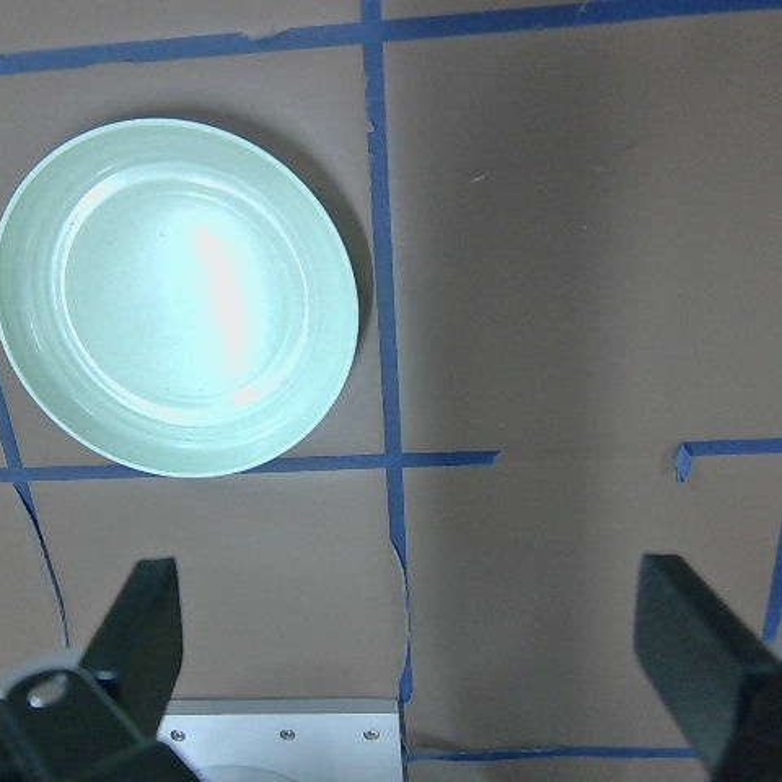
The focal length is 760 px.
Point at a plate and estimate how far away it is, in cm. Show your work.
Pixel: (173, 292)
Edge pixels: (39, 163), (309, 433)
Size in pixels = sqrt((309 - 39)^2 + (433 - 163)^2) = 382 px
Real size ≈ 19.6 cm
Depth = focal length * real size / size in pixels = 760 * 19.6 / 382 = 39.0 cm
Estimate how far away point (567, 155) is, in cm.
38.5
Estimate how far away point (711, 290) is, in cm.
40.8
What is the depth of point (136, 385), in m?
0.440
